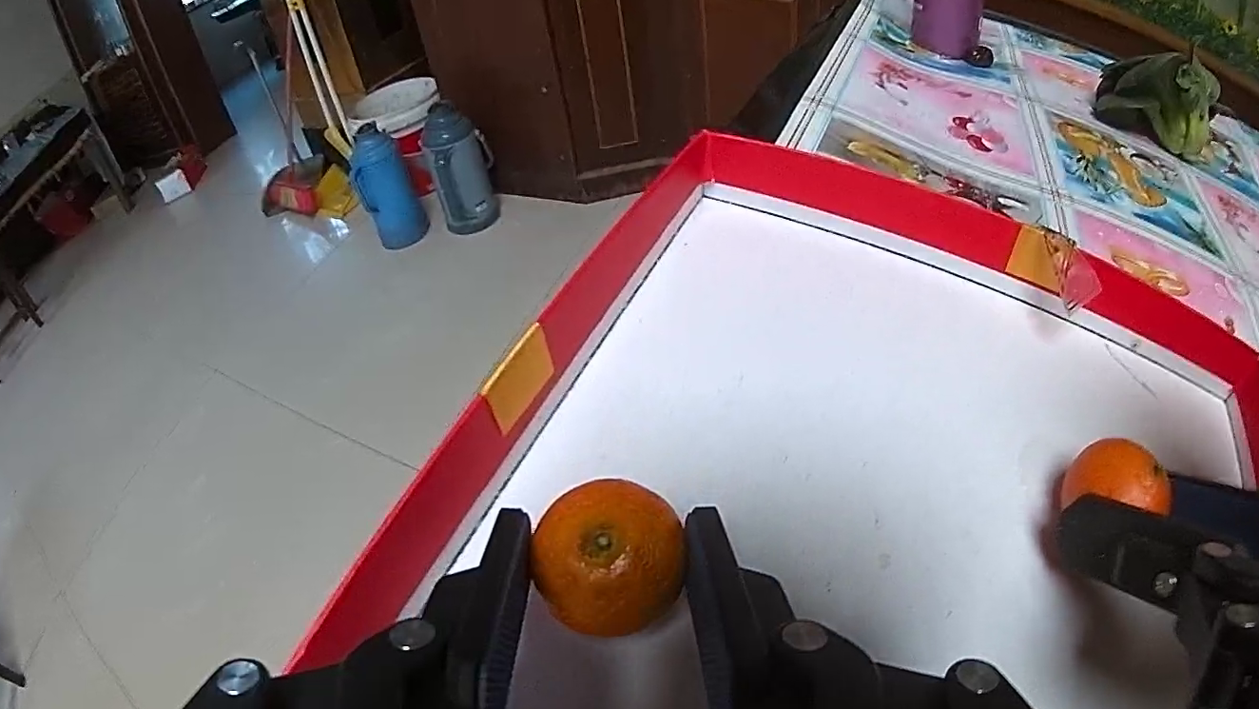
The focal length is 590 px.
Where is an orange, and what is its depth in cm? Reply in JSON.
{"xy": [607, 549], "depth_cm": 10.2}
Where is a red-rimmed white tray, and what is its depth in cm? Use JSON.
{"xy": [812, 347], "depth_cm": 16.4}
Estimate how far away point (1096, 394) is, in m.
0.14
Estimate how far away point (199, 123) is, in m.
2.40
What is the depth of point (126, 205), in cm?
229.0
